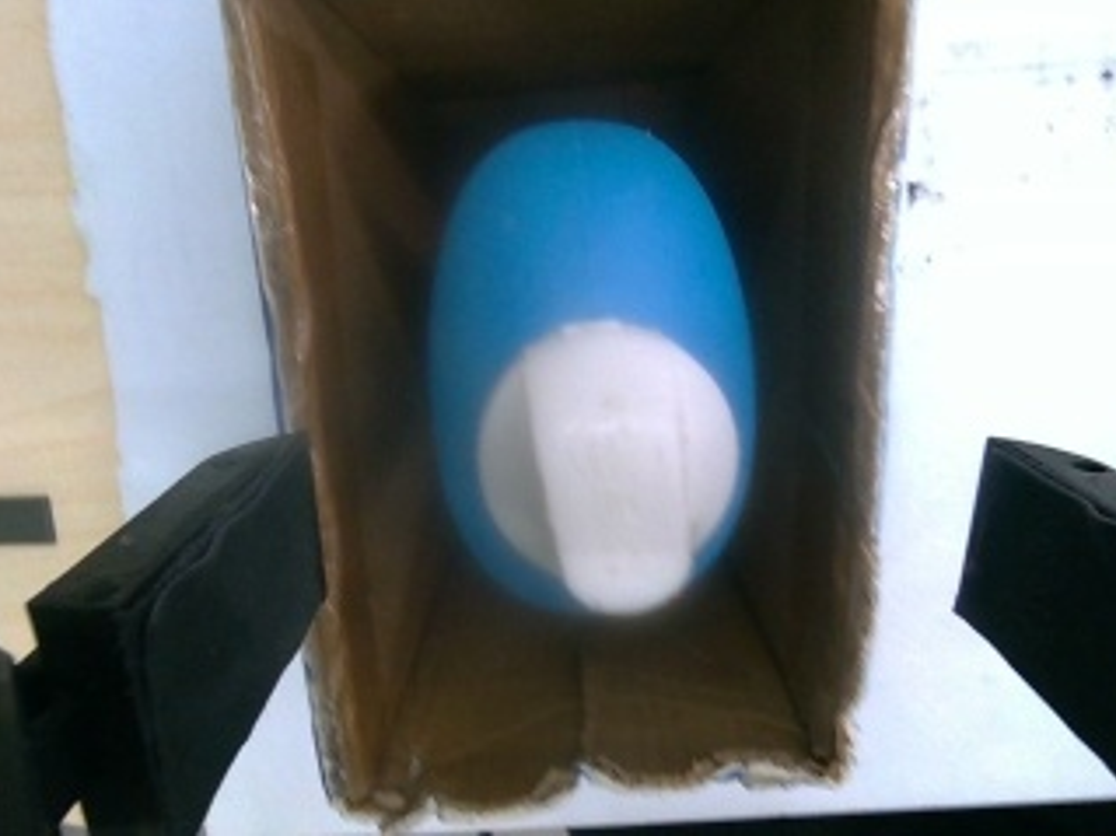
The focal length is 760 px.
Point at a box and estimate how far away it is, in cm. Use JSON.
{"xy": [484, 697], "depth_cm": 16.3}
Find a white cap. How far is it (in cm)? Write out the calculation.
Location: (606, 424)
Endpoints: (528, 559), (694, 360)
Span in pixels = √((694 − 528)² + (559 − 360)²) = 259 px
Actual span ≈ 3.1 cm
Depth = focal length × actual span ÷ span in pixels = 760 × 3.1 ÷ 259 = 9.1 cm
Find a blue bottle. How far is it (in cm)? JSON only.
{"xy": [592, 355], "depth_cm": 9.1}
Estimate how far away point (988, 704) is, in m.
0.31
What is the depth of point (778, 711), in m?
0.15
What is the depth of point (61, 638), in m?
0.06
